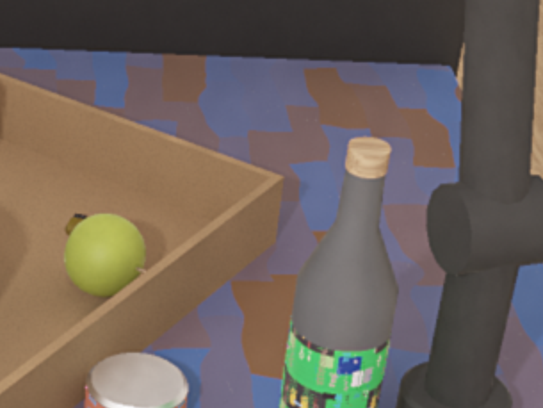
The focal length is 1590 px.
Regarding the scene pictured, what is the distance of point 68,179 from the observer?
165.7cm

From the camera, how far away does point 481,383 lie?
51.96 inches

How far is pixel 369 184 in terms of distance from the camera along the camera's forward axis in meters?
1.136

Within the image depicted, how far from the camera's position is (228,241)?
4.904 feet

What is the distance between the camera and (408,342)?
1467 mm

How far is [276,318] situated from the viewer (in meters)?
1.479

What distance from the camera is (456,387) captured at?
4.325ft

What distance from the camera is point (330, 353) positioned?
1.181m
